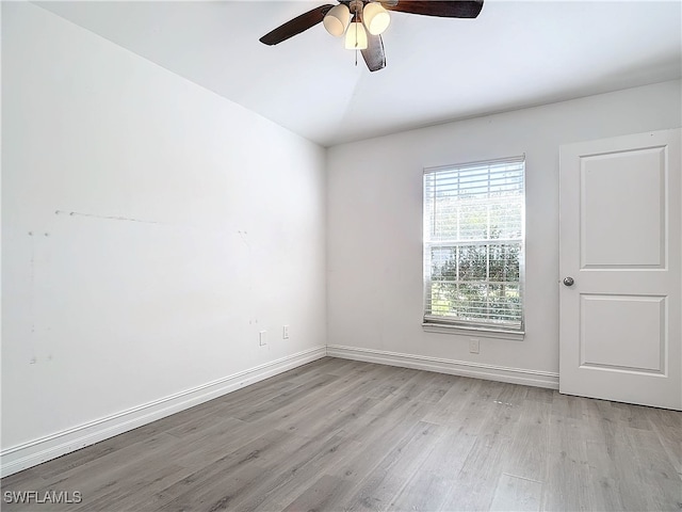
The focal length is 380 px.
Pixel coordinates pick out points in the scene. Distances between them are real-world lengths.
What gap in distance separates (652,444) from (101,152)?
3784 mm

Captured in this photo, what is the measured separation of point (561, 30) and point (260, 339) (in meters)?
3.31

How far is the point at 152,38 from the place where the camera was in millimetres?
2469

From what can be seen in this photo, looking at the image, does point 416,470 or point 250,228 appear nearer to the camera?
point 416,470

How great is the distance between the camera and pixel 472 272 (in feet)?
12.0

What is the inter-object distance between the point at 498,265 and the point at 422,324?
951 millimetres

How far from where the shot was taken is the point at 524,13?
2393 millimetres

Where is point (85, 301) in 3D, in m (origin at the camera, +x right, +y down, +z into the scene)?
(-1.52, 0.27, 2.28)

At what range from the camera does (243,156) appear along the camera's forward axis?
3395 millimetres

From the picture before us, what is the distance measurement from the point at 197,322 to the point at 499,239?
2.73m

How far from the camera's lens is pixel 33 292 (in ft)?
6.76

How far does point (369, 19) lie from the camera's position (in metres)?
1.94

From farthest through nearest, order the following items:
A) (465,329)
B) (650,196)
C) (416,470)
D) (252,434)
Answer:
(465,329)
(650,196)
(252,434)
(416,470)

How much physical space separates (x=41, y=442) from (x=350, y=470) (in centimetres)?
168

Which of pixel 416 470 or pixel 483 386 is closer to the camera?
pixel 416 470

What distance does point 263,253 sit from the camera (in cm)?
362

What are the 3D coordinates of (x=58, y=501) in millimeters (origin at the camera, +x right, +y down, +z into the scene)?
(-1284, 1115, 1729)

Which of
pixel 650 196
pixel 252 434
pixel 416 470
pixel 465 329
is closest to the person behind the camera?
pixel 416 470

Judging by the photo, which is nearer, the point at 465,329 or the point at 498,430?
the point at 498,430

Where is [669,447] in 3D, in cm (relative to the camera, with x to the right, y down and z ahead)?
(192, 112, 222)

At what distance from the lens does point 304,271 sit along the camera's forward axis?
164 inches

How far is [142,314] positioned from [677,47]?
158 inches

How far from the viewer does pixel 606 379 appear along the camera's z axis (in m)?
2.99
